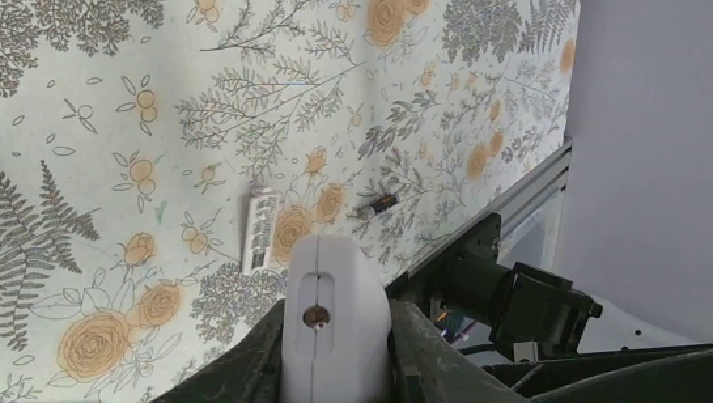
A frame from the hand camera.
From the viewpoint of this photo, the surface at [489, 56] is 546 mm away.
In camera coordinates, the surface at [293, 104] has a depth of 367 mm.
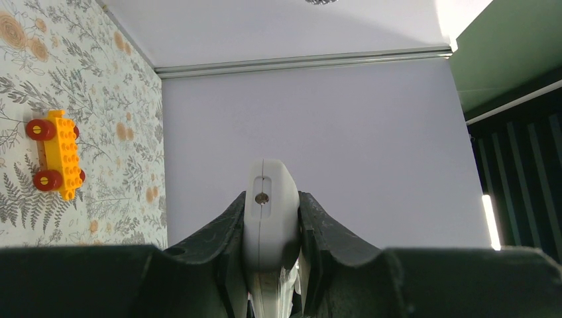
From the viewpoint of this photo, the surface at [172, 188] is 840 mm away.
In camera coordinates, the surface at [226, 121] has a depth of 883 mm.
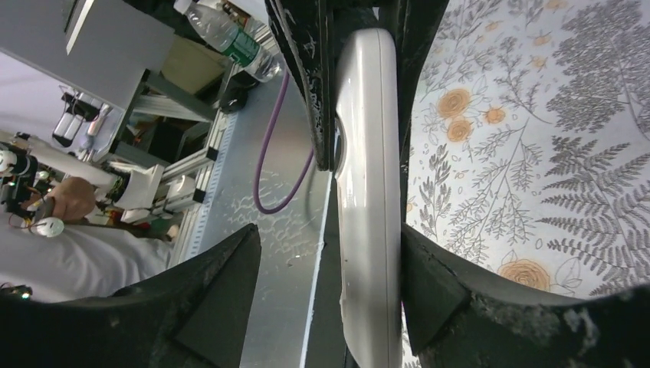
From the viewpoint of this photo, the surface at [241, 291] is 112 mm away.
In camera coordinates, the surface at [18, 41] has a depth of 1621 mm.
